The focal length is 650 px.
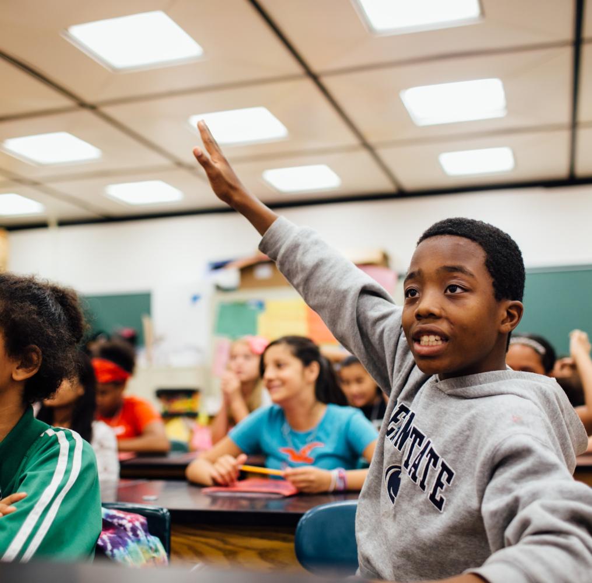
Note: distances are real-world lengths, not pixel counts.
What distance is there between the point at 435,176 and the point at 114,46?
97.4 inches

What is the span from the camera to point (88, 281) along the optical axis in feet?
18.7

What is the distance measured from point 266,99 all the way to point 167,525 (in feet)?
7.55

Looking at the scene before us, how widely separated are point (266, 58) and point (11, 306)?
2021 mm

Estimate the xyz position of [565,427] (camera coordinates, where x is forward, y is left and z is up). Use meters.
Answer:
(0.80, -0.33, -0.17)

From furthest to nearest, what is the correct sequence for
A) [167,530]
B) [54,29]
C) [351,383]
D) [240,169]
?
[240,169], [351,383], [54,29], [167,530]

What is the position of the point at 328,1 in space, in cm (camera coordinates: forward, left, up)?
(235, -12, 104)

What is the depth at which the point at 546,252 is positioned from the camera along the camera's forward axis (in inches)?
180

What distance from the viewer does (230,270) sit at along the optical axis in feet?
17.2

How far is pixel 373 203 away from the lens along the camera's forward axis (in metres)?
4.96

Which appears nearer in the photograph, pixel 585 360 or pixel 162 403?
pixel 585 360

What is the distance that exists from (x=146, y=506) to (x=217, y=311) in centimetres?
366

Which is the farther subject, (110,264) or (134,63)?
(110,264)

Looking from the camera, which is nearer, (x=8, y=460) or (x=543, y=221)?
(x=8, y=460)

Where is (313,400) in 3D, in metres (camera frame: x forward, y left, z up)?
(2.51, -0.07, -0.42)

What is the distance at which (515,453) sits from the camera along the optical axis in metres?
0.67

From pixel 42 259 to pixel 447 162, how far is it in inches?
144

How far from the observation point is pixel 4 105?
10.7ft

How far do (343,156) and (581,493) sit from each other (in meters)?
3.61

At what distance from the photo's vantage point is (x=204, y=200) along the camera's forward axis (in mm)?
5082

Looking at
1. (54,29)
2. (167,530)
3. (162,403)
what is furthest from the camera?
(162,403)

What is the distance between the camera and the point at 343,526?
1506 millimetres

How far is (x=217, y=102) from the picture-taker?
10.6 feet
